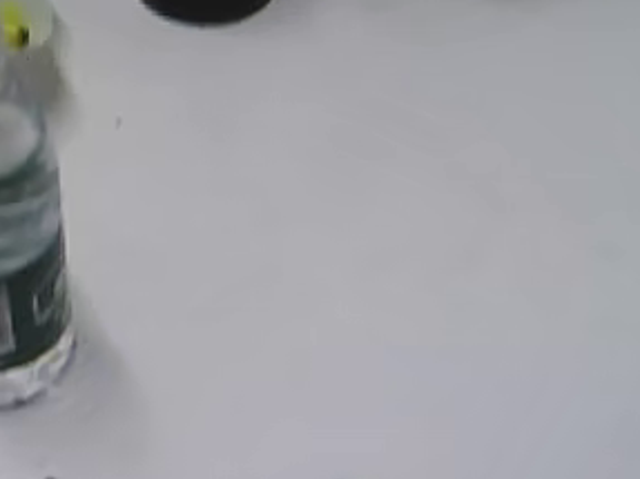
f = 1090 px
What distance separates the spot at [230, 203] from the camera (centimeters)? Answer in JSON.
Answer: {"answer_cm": 48.4}
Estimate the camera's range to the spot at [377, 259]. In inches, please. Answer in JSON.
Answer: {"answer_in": 18.6}
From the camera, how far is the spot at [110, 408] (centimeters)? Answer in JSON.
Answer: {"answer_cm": 40.7}
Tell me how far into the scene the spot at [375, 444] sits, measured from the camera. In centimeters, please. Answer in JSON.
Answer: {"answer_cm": 41.1}
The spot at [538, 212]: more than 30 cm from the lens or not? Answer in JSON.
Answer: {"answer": true}
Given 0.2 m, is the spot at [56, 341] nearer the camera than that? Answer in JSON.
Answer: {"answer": false}
